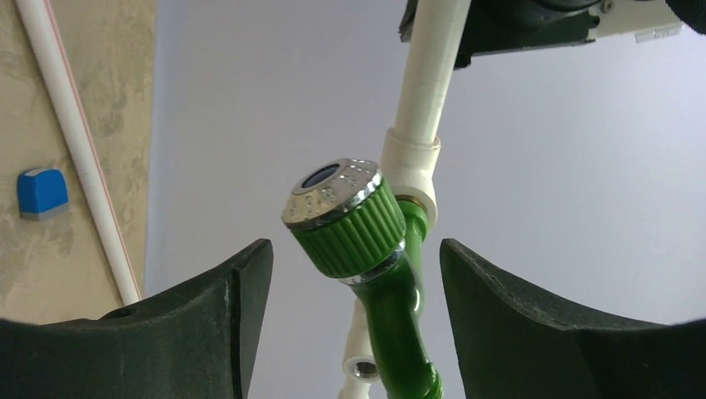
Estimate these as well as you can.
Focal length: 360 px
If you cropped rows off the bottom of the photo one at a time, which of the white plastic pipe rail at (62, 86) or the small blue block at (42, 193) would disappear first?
The small blue block

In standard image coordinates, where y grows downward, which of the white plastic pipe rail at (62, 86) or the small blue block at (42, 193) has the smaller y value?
The white plastic pipe rail

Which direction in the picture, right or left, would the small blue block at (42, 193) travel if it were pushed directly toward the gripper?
Right

